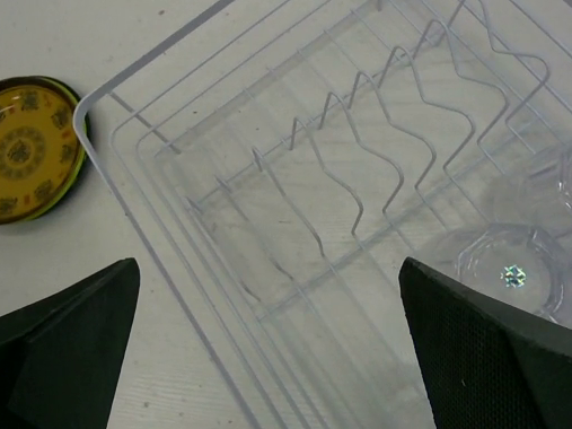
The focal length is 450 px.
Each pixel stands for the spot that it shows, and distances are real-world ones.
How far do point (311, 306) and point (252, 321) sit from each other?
52 millimetres

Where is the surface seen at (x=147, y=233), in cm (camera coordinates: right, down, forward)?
(-12.7, 1.7, 40.1)

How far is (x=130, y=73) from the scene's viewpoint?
30.8 cm

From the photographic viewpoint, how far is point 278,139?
0.399m

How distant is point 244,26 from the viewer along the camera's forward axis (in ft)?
1.395

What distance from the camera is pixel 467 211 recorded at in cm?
36.4

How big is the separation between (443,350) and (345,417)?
0.265 meters

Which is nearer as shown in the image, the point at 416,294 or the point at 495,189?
the point at 416,294

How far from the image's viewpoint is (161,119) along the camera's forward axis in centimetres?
42.0

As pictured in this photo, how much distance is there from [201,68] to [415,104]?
0.203m

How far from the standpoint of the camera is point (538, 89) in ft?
1.221

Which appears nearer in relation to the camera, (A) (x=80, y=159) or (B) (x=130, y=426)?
(B) (x=130, y=426)

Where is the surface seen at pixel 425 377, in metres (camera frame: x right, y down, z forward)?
(0.040, 0.047, 0.130)

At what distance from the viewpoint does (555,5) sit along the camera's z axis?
0.383 m

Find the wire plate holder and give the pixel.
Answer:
(357, 151)

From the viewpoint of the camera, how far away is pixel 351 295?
1.200 feet

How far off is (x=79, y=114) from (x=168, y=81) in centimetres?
13.9

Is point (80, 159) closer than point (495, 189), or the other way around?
point (495, 189)
